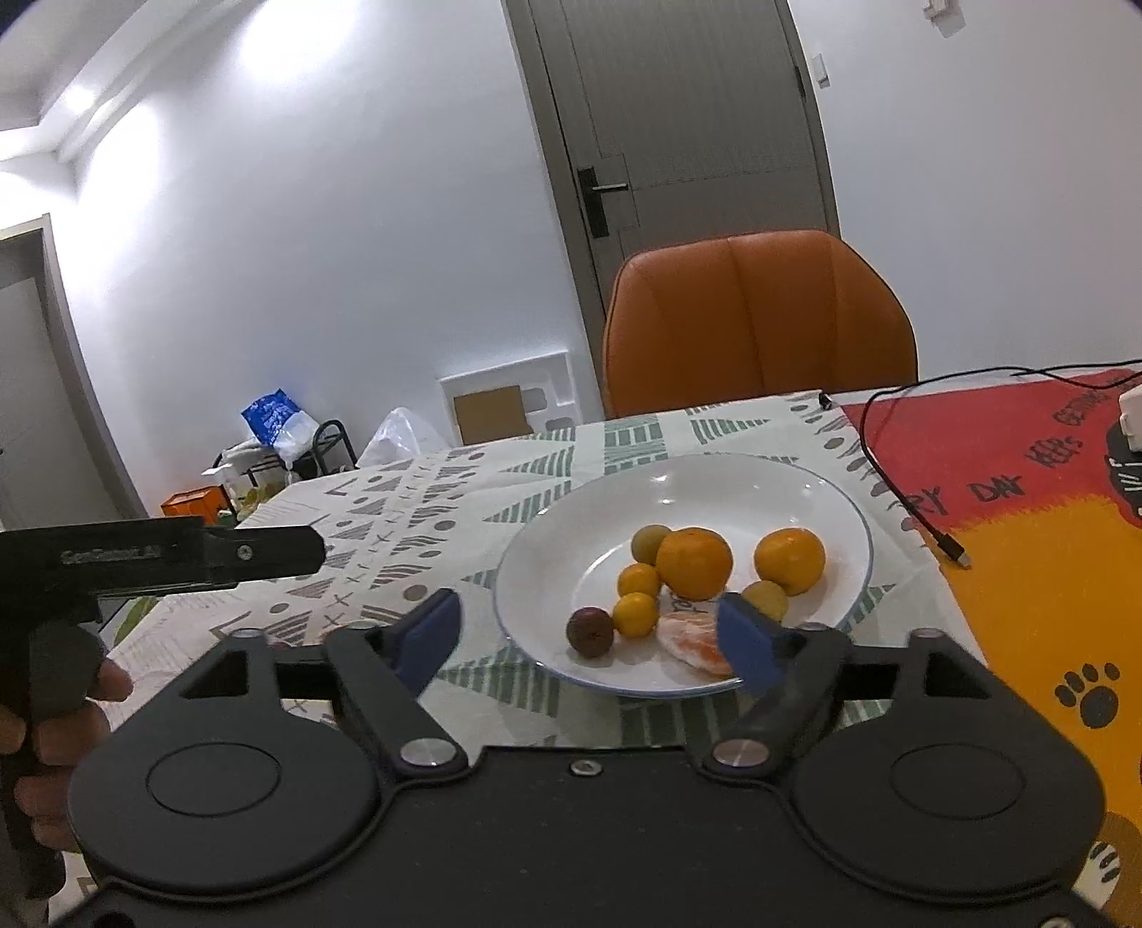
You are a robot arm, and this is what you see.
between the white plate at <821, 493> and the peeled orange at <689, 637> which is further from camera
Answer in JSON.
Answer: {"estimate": "white plate"}
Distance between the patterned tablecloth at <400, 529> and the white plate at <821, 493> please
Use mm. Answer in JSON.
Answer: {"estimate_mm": 343}
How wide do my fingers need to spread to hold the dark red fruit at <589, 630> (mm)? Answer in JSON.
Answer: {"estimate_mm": 24}
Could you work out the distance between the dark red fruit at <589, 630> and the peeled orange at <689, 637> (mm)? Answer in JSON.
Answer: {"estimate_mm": 53}
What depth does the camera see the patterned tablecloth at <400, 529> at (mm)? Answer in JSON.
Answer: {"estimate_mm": 450}
